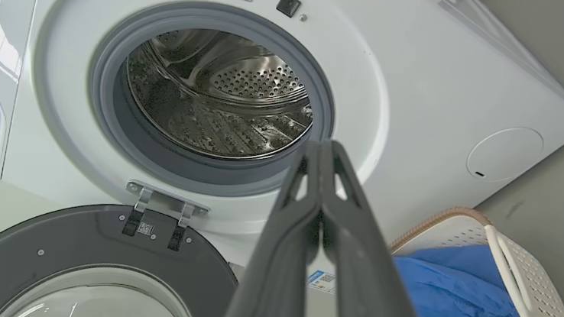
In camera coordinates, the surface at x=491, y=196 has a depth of 65 cm.
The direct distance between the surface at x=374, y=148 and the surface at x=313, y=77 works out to 15 cm.
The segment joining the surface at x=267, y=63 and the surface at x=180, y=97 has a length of 22 cm.
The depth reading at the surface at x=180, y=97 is 92 cm.
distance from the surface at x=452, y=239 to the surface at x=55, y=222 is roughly 60 cm
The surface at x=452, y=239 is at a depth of 57 cm.
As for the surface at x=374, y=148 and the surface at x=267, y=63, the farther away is the surface at x=267, y=63.
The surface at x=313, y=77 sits 49 cm from the camera.
